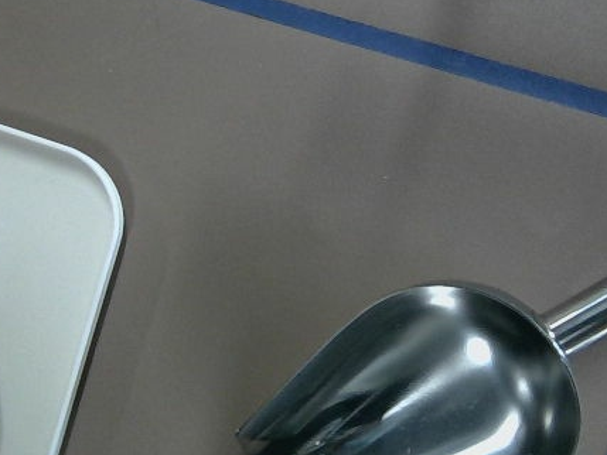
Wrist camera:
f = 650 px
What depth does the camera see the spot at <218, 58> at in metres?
It's 0.300m away.
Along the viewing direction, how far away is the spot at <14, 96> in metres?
I'd say 0.322m.
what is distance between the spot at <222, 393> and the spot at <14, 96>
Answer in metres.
Roughly 0.172m in a straight line.
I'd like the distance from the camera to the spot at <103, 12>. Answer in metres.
It's roughly 0.311m from the lens.
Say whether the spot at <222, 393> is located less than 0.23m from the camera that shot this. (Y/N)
N
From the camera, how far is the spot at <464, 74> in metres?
The camera is 0.278m from the spot at <464, 74>.
